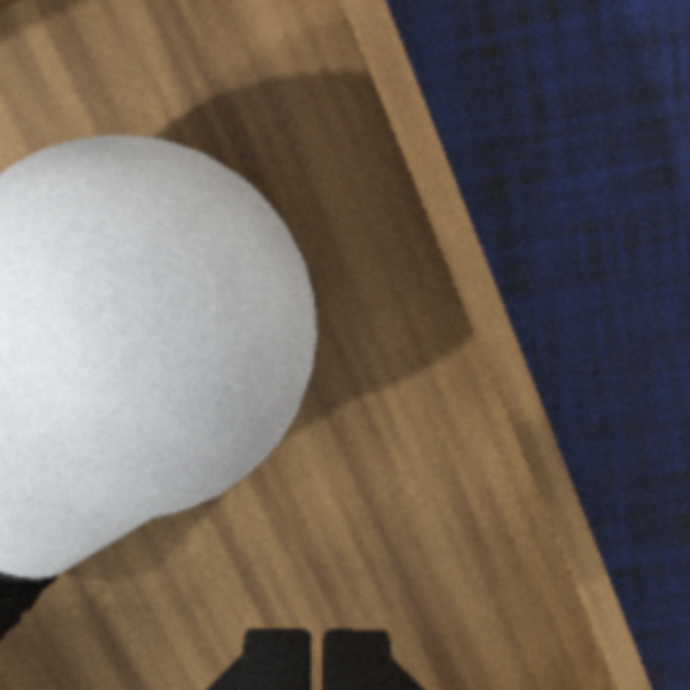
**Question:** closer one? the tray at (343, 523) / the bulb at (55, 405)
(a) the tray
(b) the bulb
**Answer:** (b)

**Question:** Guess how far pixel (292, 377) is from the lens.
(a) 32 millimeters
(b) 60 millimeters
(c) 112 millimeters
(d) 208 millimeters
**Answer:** (c)

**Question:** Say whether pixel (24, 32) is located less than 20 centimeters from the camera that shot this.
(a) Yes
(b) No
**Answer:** (a)

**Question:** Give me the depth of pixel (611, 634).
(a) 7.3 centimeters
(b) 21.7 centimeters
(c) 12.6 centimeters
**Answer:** (c)

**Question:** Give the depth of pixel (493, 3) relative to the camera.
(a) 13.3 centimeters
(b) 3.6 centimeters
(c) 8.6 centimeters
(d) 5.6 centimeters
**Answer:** (a)

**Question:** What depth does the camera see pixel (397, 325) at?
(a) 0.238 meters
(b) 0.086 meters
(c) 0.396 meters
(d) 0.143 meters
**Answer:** (d)

